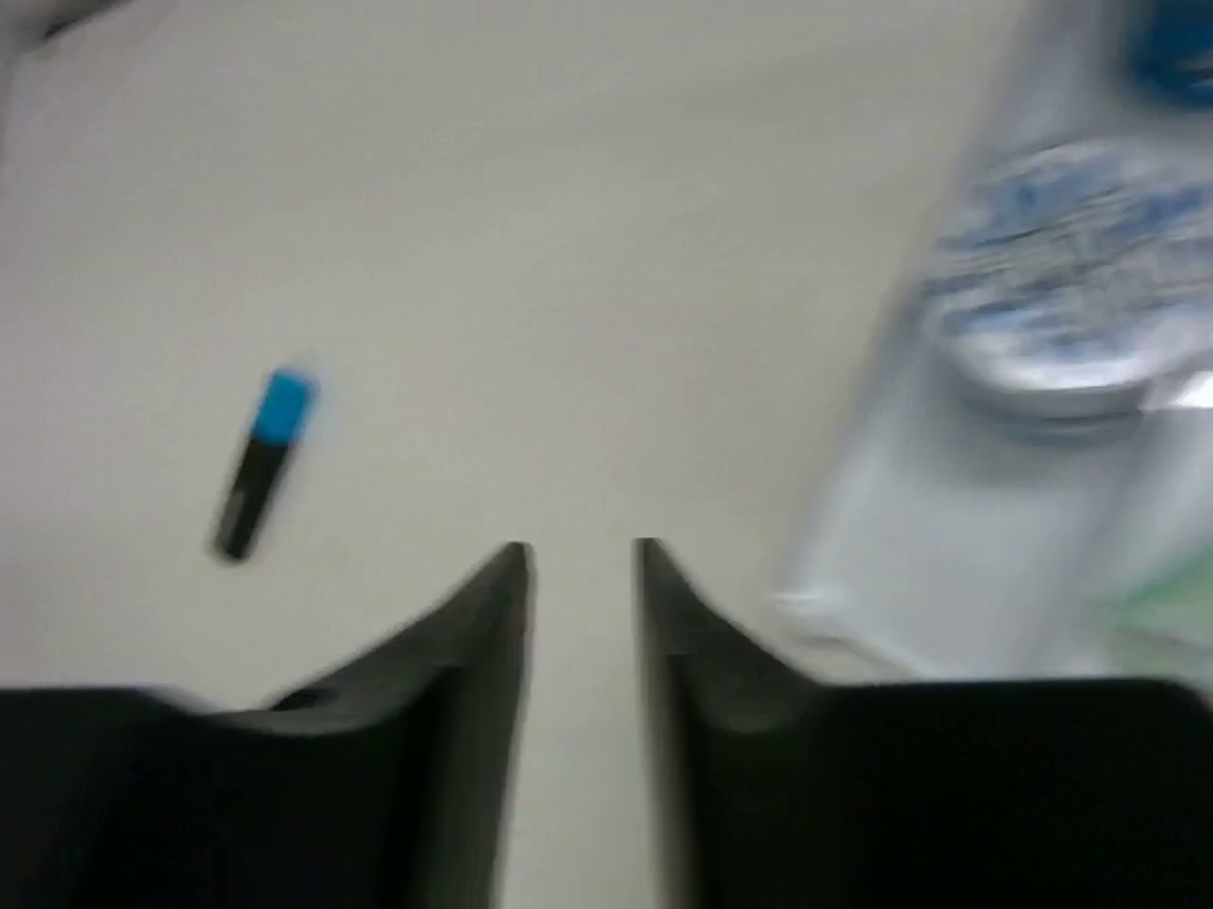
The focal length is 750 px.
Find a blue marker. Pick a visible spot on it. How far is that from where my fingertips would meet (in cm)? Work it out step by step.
Where the fingertips would meet: at (584, 557), depth ≈ 14.9 cm
Blue marker: at (289, 396), depth ≈ 37.8 cm
Ahead = object depth − fingertip depth = 37.8 − 14.9 = 22.9 cm
Right of the fingertips ≈ -15.8 cm
Down from the fingertips ≈ -5.1 cm
Distance = √(ahead² + right² + down²) = √(22.9² + (-15.8)² + (-5.1)²) = 28.3 cm
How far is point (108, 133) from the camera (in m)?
0.496
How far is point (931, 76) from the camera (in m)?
0.251
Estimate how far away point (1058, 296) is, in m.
0.165
